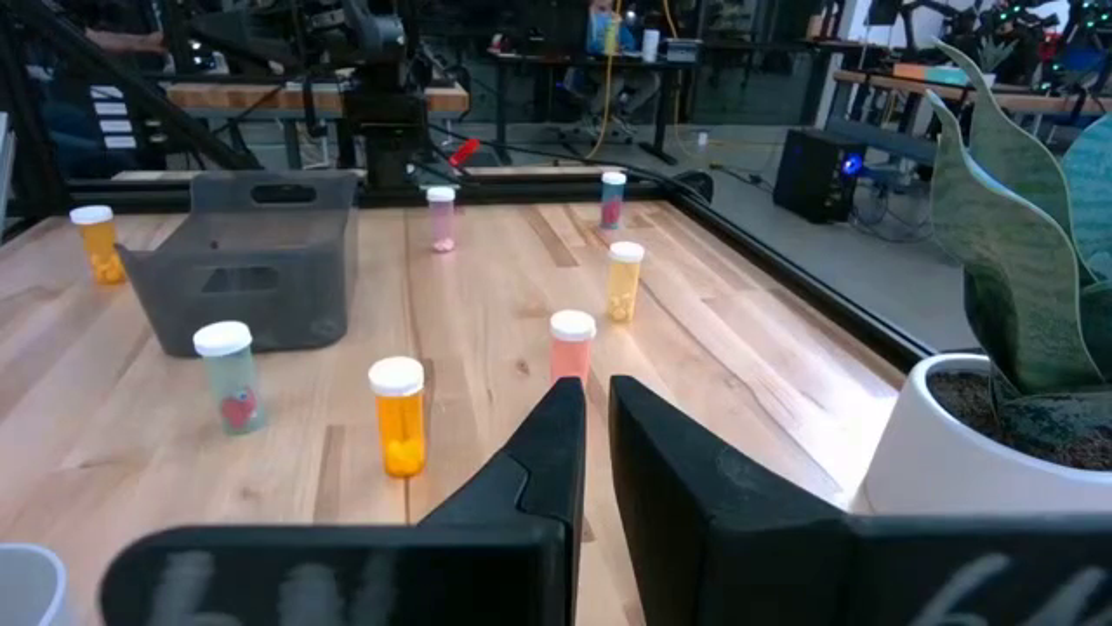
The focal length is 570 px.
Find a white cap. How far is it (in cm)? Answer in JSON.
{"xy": [395, 374], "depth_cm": 27.6}
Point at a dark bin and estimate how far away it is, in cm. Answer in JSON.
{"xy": [252, 263], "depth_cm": 36.1}
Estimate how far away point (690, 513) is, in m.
0.066
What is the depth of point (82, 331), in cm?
40.5
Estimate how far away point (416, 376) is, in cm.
27.7
